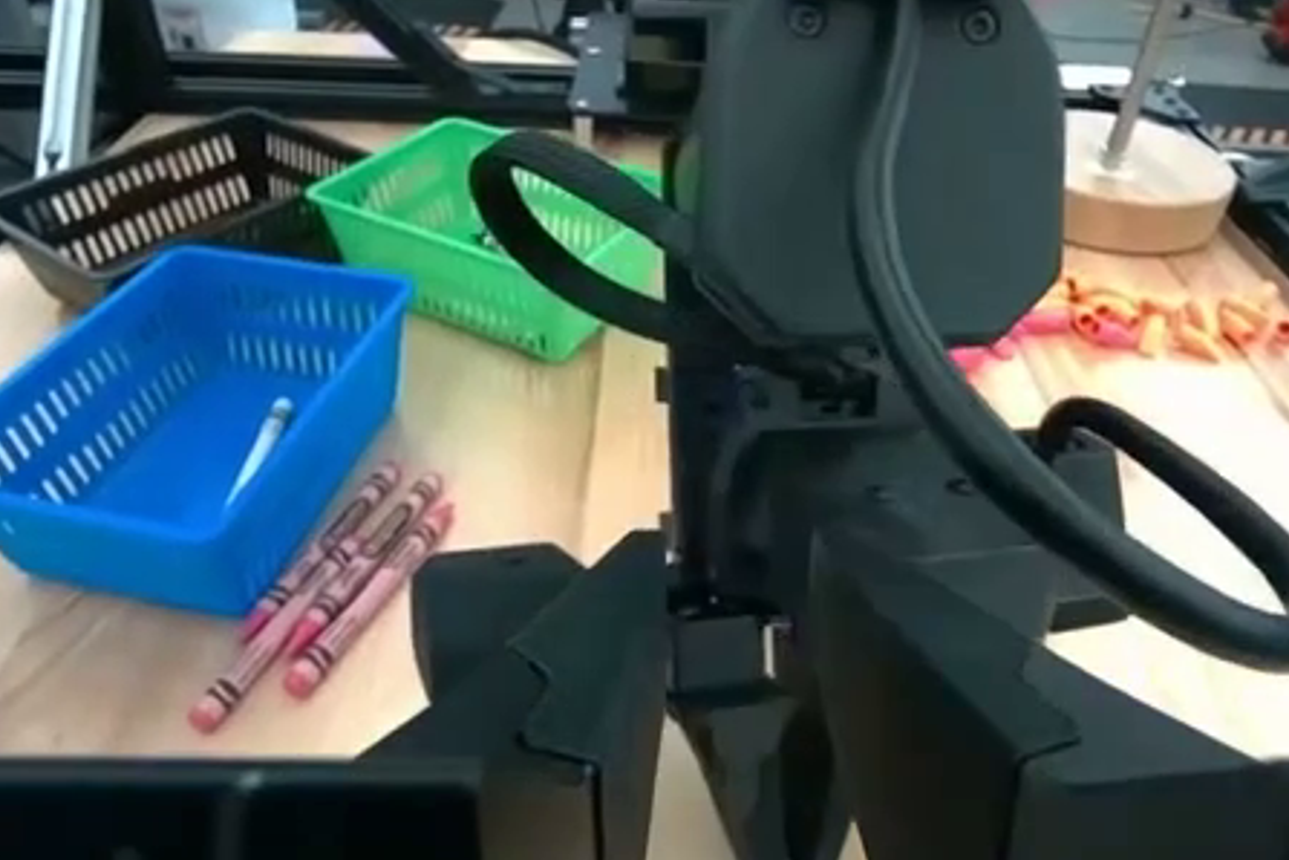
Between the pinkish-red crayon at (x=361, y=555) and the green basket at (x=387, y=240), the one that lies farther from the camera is the green basket.
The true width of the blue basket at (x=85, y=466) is 117 mm.
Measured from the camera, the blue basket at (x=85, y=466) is 356 mm away.
